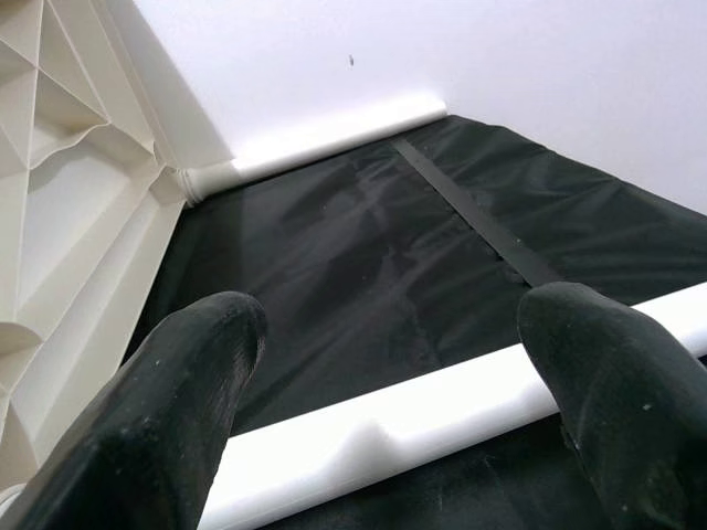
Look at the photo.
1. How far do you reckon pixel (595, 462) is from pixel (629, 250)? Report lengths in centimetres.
roughly 26.8 centimetres
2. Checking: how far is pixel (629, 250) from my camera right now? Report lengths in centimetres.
roughly 29.7 centimetres
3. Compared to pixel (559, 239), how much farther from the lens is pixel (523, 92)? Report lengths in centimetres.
roughly 26.5 centimetres
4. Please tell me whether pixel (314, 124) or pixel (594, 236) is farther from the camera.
pixel (314, 124)
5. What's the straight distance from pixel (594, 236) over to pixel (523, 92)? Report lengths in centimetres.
roughly 34.8 centimetres
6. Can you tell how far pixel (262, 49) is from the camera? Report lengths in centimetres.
roughly 52.6 centimetres
